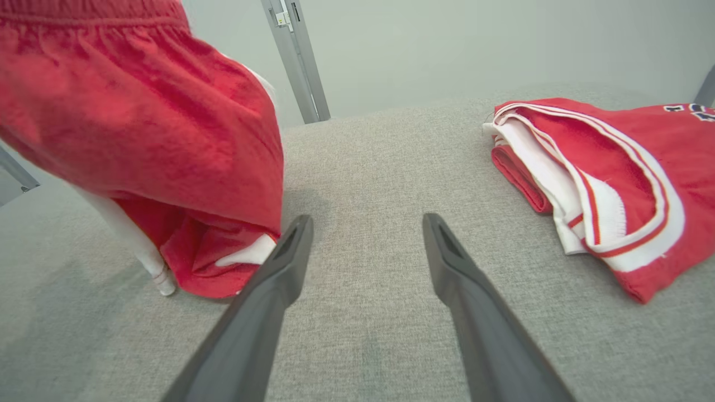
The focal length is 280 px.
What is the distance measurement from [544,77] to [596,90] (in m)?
0.347

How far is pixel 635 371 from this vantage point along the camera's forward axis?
116mm

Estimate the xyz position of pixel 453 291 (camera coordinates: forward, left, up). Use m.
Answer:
(0.079, -0.028, -0.026)

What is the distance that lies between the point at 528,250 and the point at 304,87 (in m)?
0.589

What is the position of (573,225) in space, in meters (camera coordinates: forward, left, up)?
(0.158, -0.125, -0.015)

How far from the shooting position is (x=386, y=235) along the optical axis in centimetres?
19.2

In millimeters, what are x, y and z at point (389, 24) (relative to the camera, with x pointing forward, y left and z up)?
(545, -63, 352)

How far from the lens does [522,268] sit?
15.8cm

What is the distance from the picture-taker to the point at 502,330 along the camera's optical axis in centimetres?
6.3

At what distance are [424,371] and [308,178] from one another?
0.182 m

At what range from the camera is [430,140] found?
10.76 inches

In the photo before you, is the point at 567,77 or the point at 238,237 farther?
the point at 567,77

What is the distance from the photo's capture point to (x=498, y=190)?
20.6 centimetres

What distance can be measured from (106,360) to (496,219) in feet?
0.862

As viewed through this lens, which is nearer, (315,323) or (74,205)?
(315,323)

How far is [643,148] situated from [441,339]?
0.186m

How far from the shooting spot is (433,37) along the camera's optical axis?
21.79 inches

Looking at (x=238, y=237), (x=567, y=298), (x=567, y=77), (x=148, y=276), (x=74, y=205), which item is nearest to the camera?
(x=567, y=298)

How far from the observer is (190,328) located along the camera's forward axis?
166 mm

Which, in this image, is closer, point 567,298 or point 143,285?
point 567,298

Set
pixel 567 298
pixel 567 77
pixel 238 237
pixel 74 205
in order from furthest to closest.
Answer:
pixel 567 77
pixel 74 205
pixel 238 237
pixel 567 298

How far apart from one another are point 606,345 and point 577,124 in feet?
0.514

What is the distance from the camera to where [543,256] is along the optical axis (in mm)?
162
